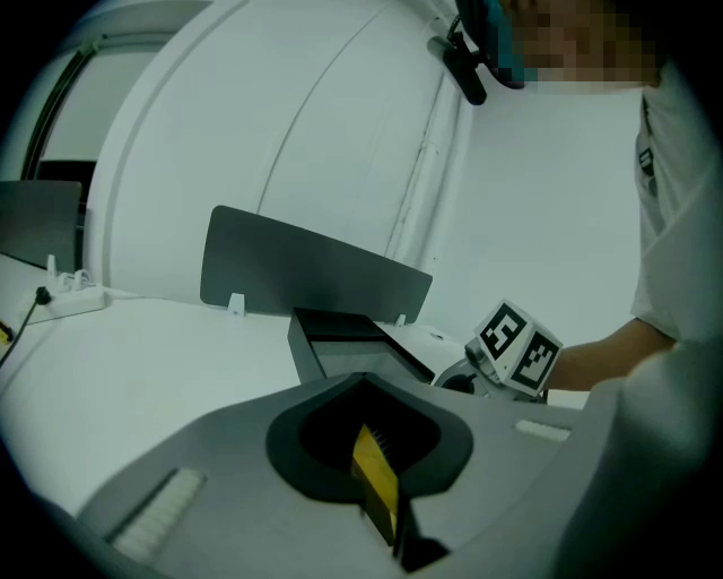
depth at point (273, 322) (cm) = 41
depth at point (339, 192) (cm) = 54
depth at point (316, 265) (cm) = 45
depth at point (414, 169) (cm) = 65
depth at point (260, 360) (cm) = 27
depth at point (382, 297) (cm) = 61
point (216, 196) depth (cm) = 35
